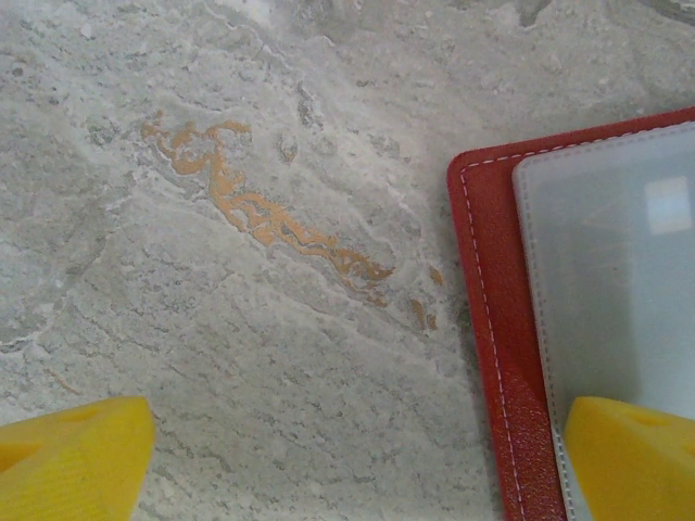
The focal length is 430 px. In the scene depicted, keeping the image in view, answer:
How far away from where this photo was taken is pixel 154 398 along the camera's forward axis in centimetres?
10.7

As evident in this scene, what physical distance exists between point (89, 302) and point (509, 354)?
0.342ft

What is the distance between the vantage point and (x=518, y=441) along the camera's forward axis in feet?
0.323

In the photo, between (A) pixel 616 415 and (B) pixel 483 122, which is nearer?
(A) pixel 616 415

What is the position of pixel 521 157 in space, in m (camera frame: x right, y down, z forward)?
(0.038, -0.023, 0.094)

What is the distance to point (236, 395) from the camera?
10.6 cm

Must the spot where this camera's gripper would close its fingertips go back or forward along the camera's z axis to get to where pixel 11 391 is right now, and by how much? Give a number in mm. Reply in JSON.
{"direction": "forward", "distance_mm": 17}

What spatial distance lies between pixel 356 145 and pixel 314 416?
6.6cm

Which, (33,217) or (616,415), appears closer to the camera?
(616,415)

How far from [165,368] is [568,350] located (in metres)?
0.096

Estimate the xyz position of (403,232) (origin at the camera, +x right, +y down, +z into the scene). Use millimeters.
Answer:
(12, -7, 102)

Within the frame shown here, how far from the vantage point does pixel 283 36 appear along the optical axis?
103mm

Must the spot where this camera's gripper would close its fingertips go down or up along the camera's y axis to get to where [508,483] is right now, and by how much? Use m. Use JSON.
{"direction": "down", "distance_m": 0.017}

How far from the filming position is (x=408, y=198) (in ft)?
0.332

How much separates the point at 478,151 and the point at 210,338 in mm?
78

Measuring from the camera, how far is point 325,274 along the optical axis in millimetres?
103

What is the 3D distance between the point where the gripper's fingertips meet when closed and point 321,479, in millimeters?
24

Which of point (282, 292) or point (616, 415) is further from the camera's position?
point (282, 292)

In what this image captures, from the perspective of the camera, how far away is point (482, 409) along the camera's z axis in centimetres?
10.1

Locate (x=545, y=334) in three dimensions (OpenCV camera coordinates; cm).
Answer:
(4.3, 1.6, 9.5)

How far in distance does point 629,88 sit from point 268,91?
3.32 inches

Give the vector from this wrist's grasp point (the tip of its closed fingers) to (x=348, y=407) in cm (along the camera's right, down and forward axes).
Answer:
(-0.2, 0.1, 1.1)

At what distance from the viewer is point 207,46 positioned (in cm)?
10.4

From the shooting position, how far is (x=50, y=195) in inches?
4.26

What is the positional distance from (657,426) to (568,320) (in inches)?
1.01
